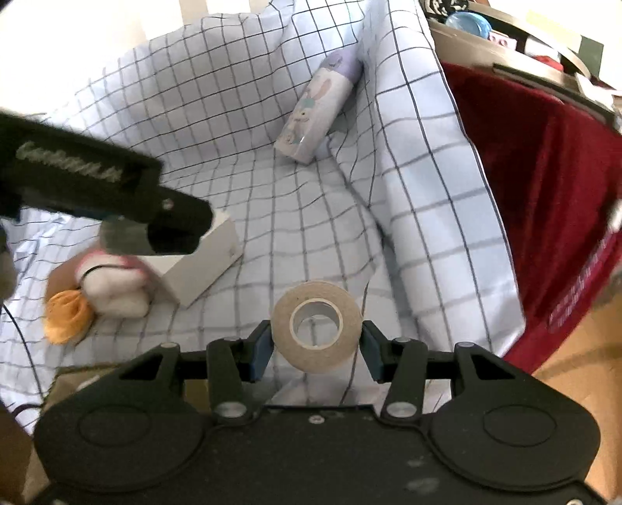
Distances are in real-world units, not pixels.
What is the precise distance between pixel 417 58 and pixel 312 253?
21.8 cm

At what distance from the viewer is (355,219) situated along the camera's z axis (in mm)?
300

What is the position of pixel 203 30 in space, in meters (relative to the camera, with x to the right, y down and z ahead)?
(-0.192, -0.373, 0.343)

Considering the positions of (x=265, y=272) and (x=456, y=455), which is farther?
(x=265, y=272)

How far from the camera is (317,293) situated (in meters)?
0.123

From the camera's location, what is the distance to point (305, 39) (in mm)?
363

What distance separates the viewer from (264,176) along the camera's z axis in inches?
16.69

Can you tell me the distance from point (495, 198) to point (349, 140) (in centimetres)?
26.6

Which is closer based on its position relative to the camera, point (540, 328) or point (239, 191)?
point (540, 328)

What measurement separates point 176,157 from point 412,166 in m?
0.441

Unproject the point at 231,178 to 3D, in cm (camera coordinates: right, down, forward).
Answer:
(-13.7, -12.1, 43.0)

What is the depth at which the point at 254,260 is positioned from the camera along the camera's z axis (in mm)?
291

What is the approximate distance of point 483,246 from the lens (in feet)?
0.651

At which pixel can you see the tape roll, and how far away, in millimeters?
(316,325), 248 millimeters

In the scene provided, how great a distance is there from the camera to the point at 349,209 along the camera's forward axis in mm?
313

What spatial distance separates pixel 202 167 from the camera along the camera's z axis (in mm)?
479

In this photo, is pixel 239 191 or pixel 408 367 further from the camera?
pixel 239 191

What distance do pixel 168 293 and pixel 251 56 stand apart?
1.254 feet
